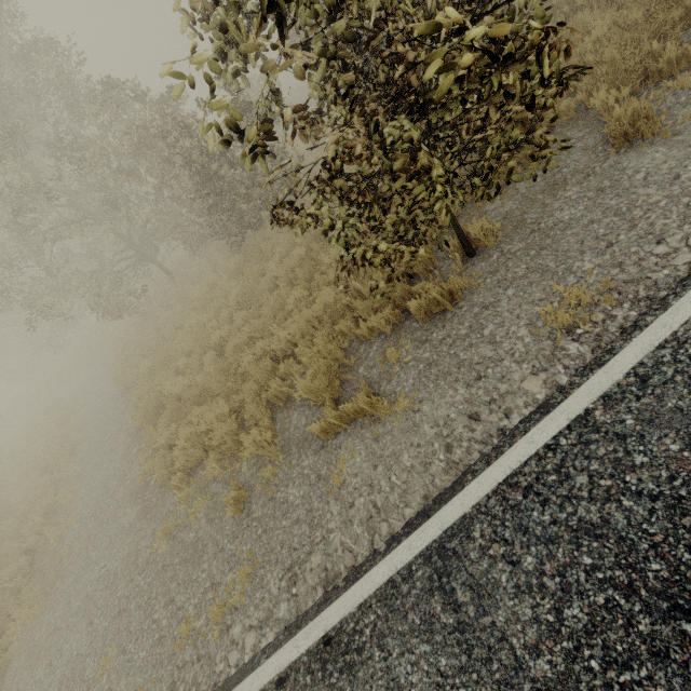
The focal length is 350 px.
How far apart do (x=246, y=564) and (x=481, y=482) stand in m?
3.16

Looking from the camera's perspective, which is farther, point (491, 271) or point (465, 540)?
point (491, 271)

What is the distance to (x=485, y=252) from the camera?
490 centimetres

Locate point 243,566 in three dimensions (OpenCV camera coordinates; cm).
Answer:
(-127, 274, 429)

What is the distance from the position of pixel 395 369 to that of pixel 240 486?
9.46 feet

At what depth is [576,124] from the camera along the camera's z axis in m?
5.29

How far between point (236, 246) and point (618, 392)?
39.7ft

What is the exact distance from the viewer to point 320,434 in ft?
15.0

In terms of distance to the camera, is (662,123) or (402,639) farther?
(662,123)

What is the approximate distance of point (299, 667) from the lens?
3.05 metres

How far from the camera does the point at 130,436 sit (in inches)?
397

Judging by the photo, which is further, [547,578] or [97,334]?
[97,334]

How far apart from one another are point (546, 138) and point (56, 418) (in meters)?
21.2

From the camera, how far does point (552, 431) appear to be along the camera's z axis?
2887 millimetres

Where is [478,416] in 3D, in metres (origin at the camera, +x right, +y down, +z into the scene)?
(1.37, 0.72, 3.54)

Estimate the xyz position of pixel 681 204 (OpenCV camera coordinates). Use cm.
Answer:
(340, -142, 349)

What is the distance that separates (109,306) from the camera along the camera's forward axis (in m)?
14.6

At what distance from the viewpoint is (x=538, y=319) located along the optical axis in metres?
3.76

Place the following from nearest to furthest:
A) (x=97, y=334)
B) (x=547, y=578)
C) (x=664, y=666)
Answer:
(x=664, y=666) < (x=547, y=578) < (x=97, y=334)

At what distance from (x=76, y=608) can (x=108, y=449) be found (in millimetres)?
5247

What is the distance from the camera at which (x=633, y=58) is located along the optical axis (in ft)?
15.9

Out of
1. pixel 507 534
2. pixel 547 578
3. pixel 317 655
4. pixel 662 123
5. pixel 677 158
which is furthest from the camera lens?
pixel 662 123
